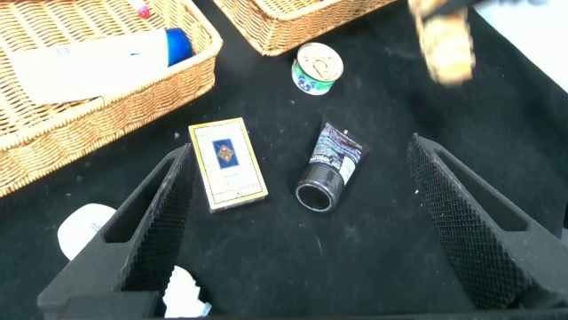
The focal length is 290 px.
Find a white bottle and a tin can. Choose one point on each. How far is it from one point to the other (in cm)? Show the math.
White bottle: at (90, 69), depth ≈ 28.1 cm
Tin can: at (318, 63), depth ≈ 37.5 cm
Offset in the image plane ≈ 24.1 cm
Depth offset = 37.5 - 28.1 = 9.4 cm
Straight-line distance = √(offset in the image plane² + depth offset²) = √(24.1² + 9.4²) = 25.9 cm
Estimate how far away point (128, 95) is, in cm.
25.8
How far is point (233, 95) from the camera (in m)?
0.358
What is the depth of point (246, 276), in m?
0.273
